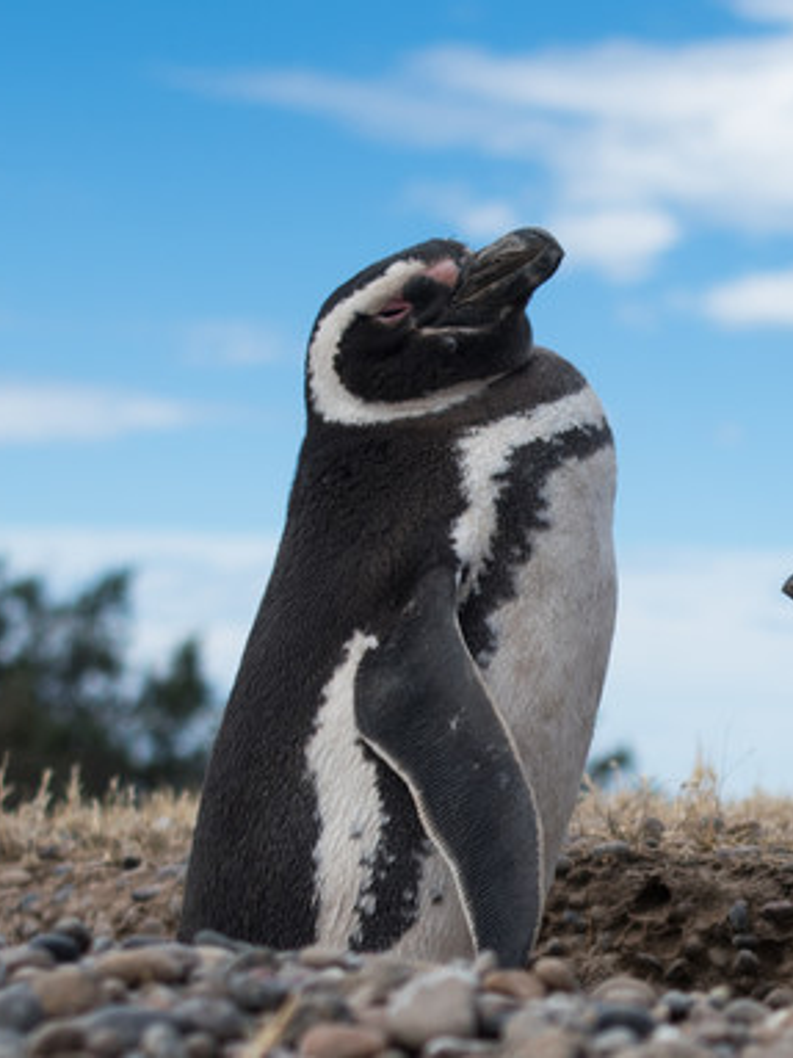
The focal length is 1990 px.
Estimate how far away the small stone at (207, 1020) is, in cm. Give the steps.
Endpoints: (169, 1010), (243, 1030)
Real span ~ 12.2 cm
Span in the image = sqrt((243 - 169)**2 + (1030 - 1010)**2) = 77 px
Distance from the camera = focal length * real span / span in the image = 1990 * 12.2 / 77 = 315.3 cm
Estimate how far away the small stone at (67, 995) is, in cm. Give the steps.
Endpoints: (32, 992), (103, 992)
Real span ~ 11.6 cm
Span in the image = 103 - 32 = 71 px
Distance from the camera = focal length * real span / span in the image = 1990 * 11.6 / 71 = 325.1 cm
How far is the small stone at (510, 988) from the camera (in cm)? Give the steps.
Endpoints: (484, 976), (545, 995)
Real span ~ 11.1 cm
Span in the image = sqrt((545 - 484)**2 + (995 - 976)**2) = 64 px
Distance from the camera = focal length * real span / span in the image = 1990 * 11.1 / 64 = 345.1 cm
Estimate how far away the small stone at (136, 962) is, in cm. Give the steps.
Endpoints: (92, 969), (192, 961)
Real span ~ 17.3 cm
Span in the image = sqrt((192 - 92)**2 + (969 - 961)**2) = 100 px
Distance from the camera = focal length * real span / span in the image = 1990 * 17.3 / 100 = 344.3 cm
